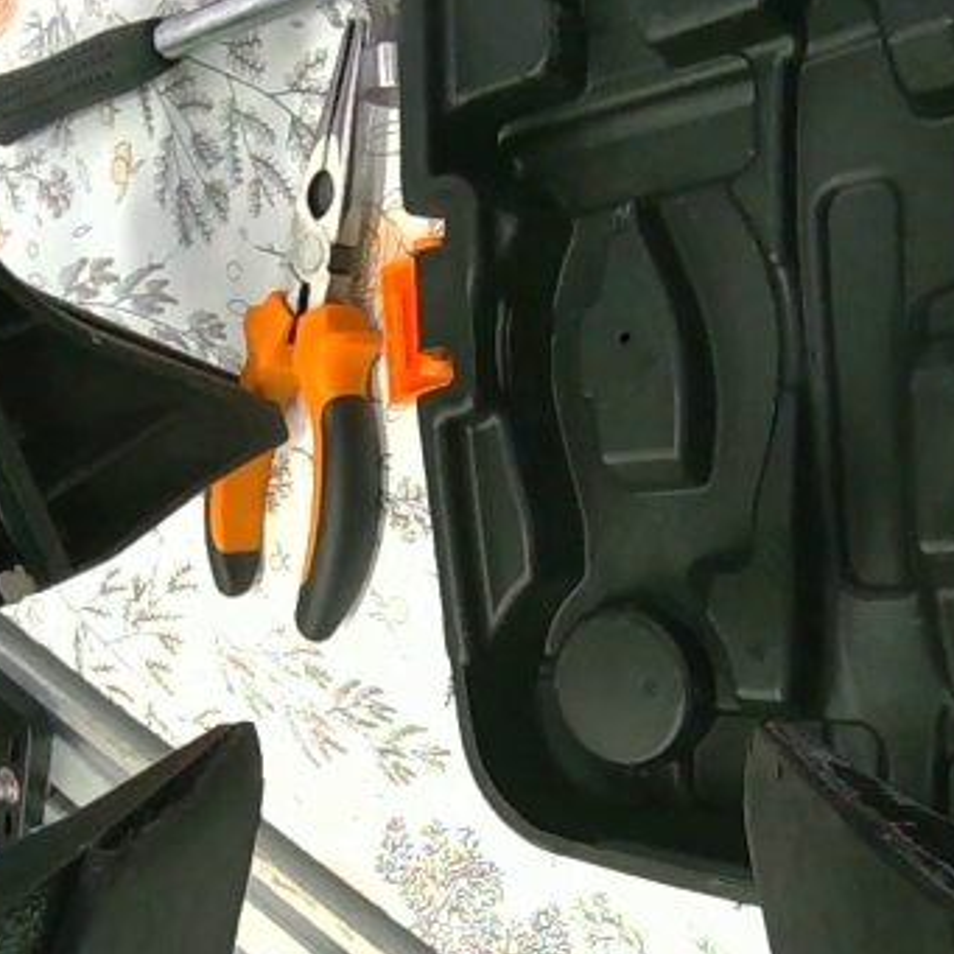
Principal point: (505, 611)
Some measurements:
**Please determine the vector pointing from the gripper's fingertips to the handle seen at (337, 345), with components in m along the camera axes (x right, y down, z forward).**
-0.044, -0.090, 0.143

